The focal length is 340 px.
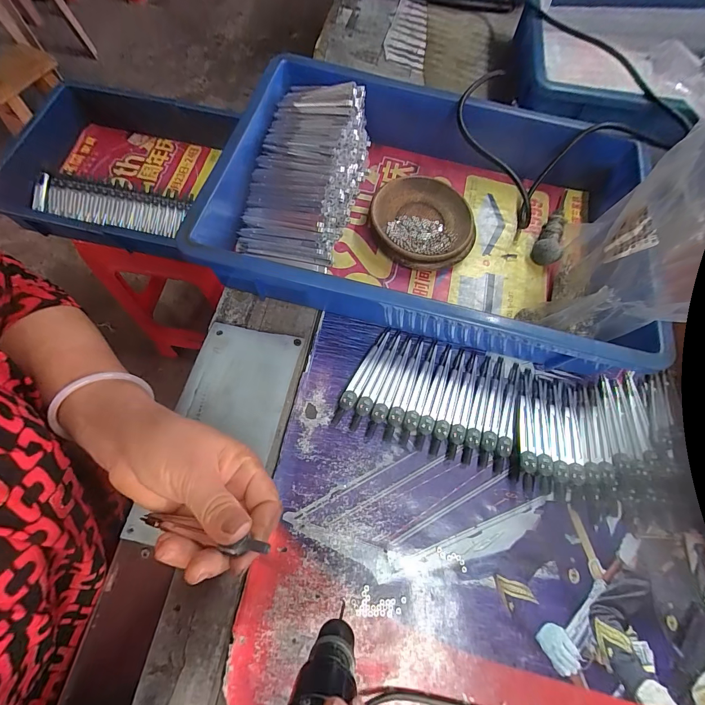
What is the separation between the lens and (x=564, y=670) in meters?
0.260

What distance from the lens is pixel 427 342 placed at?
0.353 metres

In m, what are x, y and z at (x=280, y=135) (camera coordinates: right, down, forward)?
(-0.078, -0.234, 0.362)

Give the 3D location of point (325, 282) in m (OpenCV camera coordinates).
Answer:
(-0.023, -0.059, 0.282)

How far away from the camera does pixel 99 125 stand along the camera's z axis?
24.53 inches

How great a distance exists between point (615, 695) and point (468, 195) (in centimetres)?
49.1

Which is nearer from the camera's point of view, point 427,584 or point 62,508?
point 62,508

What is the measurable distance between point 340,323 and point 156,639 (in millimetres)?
300

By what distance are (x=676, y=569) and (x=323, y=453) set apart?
12.56 inches

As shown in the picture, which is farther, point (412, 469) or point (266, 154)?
point (266, 154)

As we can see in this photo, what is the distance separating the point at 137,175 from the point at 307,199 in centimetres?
47.3

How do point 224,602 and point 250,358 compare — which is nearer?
point 224,602

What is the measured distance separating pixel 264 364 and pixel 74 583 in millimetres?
214

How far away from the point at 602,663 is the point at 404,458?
0.214m

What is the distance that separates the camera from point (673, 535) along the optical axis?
0.296 meters

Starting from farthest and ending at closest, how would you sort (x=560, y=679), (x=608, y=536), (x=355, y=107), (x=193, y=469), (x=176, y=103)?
(x=176, y=103) → (x=355, y=107) → (x=608, y=536) → (x=560, y=679) → (x=193, y=469)

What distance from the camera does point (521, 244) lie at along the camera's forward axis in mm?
399

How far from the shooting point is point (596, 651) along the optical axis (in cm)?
26.6

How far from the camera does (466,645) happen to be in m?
0.264

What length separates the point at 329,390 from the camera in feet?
1.081

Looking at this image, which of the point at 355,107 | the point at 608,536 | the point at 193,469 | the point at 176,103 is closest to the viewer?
the point at 193,469

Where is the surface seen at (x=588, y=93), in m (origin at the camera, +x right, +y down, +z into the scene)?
(0.280, -0.307, 0.397)

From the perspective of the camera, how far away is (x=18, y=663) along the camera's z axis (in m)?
0.189
